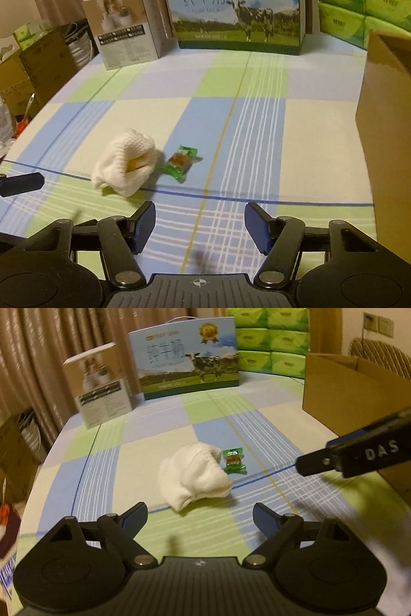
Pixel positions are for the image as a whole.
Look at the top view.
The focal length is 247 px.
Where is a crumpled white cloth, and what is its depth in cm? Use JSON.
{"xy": [125, 165], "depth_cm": 24.2}
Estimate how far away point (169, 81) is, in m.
0.440
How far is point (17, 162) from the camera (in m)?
0.368
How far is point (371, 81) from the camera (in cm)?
21.4
